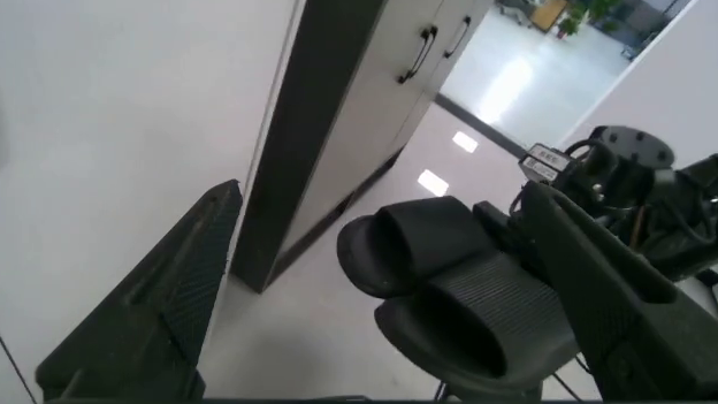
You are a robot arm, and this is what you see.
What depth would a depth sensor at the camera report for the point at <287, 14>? approximately 34 cm
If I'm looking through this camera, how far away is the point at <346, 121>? approximately 64 cm
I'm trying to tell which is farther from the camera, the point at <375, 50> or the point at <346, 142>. the point at <346, 142>
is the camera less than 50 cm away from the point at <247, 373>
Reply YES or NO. NO
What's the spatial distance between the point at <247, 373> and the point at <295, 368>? approximately 10 cm
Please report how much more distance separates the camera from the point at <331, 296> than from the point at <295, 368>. approximately 17 cm
